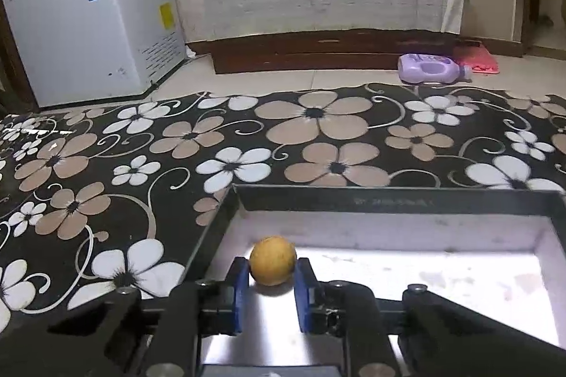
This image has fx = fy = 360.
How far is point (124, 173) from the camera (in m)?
0.29
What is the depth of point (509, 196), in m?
0.14
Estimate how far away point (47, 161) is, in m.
0.33
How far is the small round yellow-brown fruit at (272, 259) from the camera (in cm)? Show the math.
Physical size ≈ 2.4 cm
Edge pixels: (272, 236), (272, 287)
Size in pixels = 287 - 236 = 51 px
Depth = focal length · physical size / size in pixels = 360 · 2.4 / 51 = 16.9 cm
